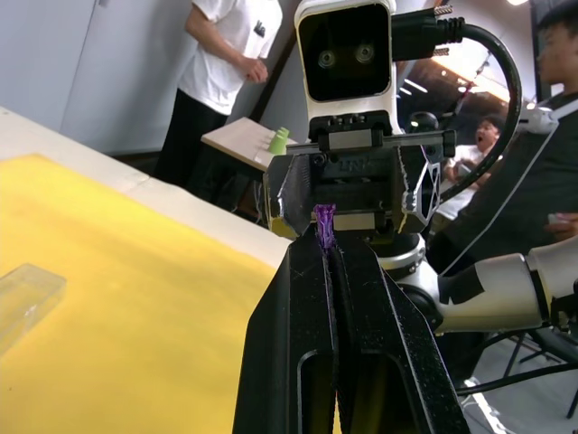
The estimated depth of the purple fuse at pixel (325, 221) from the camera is nine centimetres.
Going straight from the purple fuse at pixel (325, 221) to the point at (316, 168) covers eight centimetres.
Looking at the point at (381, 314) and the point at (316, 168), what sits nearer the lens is the point at (381, 314).
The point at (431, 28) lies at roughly fifteen centimetres from the camera.
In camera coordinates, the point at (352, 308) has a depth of six centimetres.
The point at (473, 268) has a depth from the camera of thirty-four centimetres.
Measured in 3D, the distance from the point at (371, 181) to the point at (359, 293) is ten centimetres.
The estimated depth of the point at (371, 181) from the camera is sixteen centimetres.
